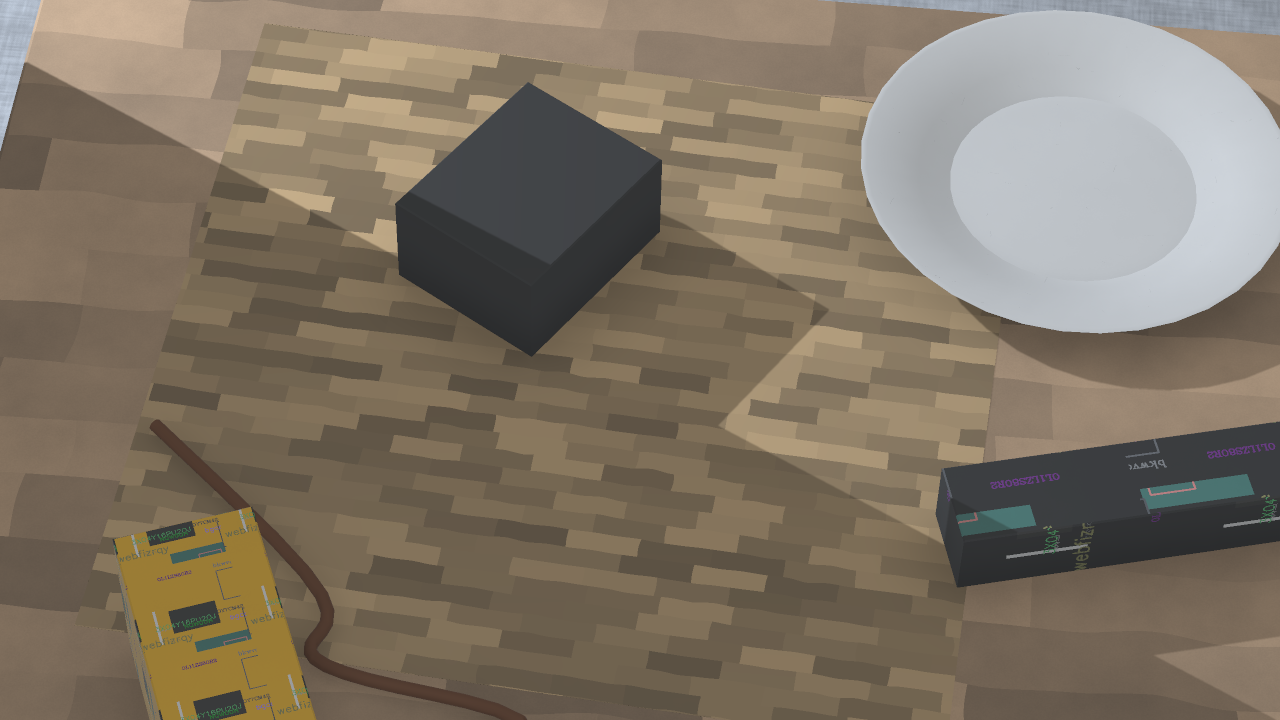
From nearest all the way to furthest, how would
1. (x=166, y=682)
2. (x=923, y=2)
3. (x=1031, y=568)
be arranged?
(x=166, y=682) < (x=1031, y=568) < (x=923, y=2)

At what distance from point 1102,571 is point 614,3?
0.46 metres

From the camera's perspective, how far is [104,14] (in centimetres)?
201.6

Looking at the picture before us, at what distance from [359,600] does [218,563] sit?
0.12m

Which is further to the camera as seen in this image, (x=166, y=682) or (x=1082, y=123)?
(x=1082, y=123)

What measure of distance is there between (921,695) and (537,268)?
0.968ft

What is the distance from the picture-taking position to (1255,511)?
1.77 metres

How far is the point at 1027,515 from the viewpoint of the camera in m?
1.76

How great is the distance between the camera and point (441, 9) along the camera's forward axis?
2.02 m

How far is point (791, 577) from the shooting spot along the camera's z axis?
5.845 feet

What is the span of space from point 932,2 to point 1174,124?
136.5cm

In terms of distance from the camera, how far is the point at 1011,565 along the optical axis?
177.2 cm

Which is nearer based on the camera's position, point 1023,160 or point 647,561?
point 647,561

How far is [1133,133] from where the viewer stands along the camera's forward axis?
77.44 inches

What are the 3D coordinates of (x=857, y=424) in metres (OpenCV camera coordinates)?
(0.112, 0.033, 1.842)

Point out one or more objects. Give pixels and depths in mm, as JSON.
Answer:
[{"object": "box", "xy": [529, 218], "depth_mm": 1848}]

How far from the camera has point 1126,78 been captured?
198.5 cm

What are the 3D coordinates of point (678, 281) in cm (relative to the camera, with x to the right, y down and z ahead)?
(2.0, -4.2, 190.0)
